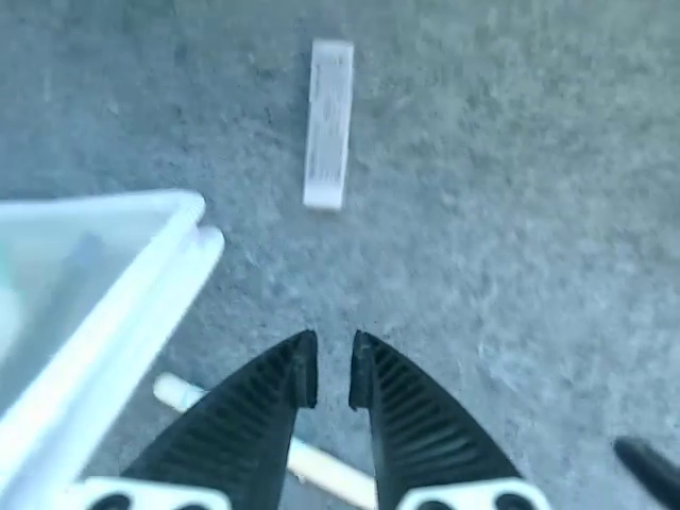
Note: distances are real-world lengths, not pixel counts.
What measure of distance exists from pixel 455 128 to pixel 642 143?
0.07 metres

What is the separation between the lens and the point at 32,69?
0.21 metres

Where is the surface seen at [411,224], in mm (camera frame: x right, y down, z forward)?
(25, -13, 201)

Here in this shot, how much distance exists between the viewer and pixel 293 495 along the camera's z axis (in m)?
0.22

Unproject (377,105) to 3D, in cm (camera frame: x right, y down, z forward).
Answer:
(1.0, -6.1, 19.6)

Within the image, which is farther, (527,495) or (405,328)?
(405,328)

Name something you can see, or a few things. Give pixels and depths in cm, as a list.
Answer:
- small white stick [327,124]: 19.9 cm

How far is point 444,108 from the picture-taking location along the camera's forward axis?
0.19 metres

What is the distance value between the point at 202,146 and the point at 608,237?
172 mm

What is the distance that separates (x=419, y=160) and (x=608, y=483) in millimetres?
160

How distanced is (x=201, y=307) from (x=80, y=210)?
0.07 metres

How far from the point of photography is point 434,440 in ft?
0.29

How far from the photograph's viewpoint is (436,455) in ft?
0.28

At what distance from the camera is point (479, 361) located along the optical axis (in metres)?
0.20

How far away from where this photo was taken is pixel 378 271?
205 mm

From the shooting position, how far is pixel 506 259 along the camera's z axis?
199mm

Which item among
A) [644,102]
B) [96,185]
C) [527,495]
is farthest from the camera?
[96,185]

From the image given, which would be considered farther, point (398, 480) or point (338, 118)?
point (338, 118)
